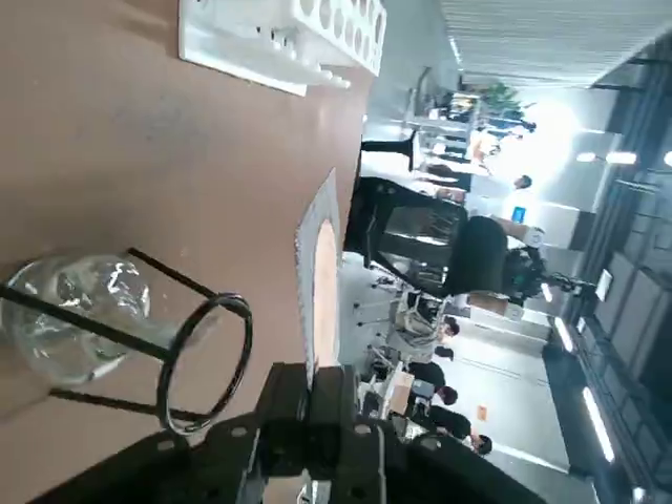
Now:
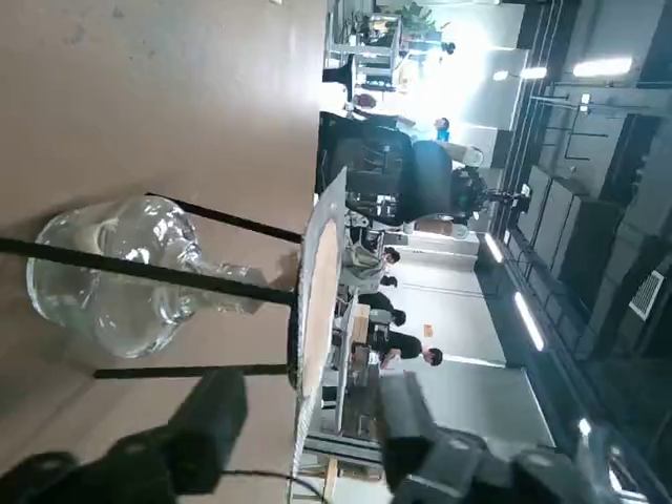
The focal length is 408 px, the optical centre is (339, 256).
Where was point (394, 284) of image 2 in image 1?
[450, 356]
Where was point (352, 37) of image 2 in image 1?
[433, 111]
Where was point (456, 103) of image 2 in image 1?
[536, 180]
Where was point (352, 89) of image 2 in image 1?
[414, 161]
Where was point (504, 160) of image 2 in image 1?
[584, 243]
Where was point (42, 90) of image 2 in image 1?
[38, 173]
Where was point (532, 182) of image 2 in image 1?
[614, 269]
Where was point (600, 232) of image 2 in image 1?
out of view
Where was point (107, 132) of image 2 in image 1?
[95, 202]
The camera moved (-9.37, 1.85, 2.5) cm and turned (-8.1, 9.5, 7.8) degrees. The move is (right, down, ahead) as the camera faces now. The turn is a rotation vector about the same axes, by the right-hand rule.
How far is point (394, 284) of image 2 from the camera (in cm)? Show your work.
Match in image 1: (450, 356)
Lens distortion: small
With the camera's turn undone = (450, 356) rotated by (8.1, -9.5, -7.8) degrees = (386, 284)
Parallax in x = 386 − 394 = -8 px, too small to triangulate
Estimated depth ≈ 616.3 cm
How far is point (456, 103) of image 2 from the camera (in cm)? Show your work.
Match in image 1: (536, 180)
Lens distortion: small
With the camera's turn undone = (536, 180) rotated by (8.1, -9.5, -7.8) degrees = (449, 104)
Parallax in x = 449 − 456 = -7 px, too small to triangulate
Estimated depth ≈ 556.9 cm
